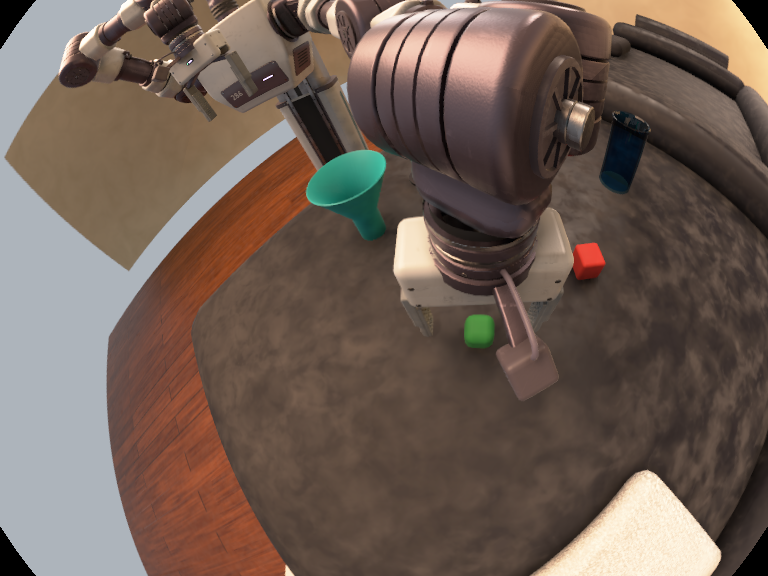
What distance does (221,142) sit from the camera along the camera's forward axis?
2.989 metres

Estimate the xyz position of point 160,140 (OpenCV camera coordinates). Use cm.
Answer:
(-296.9, -196.0, 237.0)

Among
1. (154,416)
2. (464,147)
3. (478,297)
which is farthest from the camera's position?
(154,416)

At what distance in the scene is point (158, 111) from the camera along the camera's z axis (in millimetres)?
2110

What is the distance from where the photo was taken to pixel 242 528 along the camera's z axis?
0.881m

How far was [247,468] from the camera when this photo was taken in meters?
0.291

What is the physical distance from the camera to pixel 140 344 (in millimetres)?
1898

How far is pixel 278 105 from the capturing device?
686mm

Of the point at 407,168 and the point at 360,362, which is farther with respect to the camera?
the point at 407,168

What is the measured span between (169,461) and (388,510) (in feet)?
6.580

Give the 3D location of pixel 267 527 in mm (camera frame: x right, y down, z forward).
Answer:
(-159, 327, 245)

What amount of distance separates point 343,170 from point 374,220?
8.9 cm

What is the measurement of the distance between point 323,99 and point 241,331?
69.6cm

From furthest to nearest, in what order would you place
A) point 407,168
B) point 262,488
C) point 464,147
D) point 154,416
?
point 154,416 > point 407,168 > point 262,488 > point 464,147

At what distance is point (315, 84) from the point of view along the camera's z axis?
630mm

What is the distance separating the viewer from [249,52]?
1.269 feet

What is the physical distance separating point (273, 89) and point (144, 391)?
8.194 ft

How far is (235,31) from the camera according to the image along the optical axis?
1.092 feet

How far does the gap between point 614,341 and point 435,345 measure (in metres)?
0.221

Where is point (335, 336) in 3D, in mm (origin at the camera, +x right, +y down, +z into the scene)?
(-64, 64, 354)

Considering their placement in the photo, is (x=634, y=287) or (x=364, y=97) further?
(x=634, y=287)

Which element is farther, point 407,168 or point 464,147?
point 407,168

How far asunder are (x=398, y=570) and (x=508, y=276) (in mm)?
323
